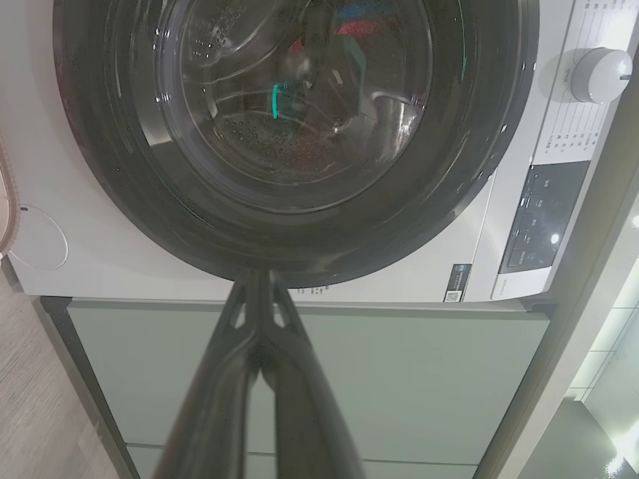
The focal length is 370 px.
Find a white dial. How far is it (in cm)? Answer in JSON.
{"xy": [603, 69], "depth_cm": 37.2}
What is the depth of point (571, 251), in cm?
52.5
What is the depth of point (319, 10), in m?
0.414
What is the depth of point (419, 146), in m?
0.424
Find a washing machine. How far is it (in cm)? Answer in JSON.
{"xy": [341, 127], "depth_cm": 46.0}
